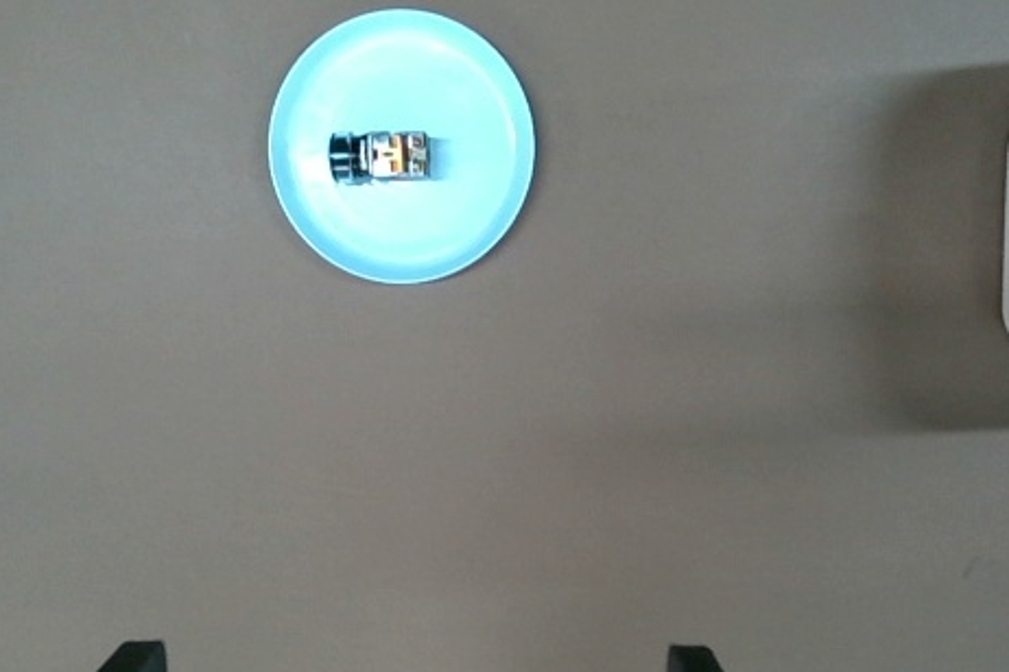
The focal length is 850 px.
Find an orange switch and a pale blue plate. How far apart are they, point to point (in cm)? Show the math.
Orange switch: pixel (387, 158), depth ≈ 58.2 cm
Pale blue plate: pixel (475, 79), depth ≈ 58.4 cm
Difference in the image plane ≈ 8.2 cm
Depth difference = 58.4 - 58.2 = 0.2 cm
Total distance = √(difference in the image plane² + depth difference²) = √(8.2² + 0.2²) = 8.2 cm
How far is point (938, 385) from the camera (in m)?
0.61
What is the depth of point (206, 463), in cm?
64.8
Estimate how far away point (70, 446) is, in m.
0.65
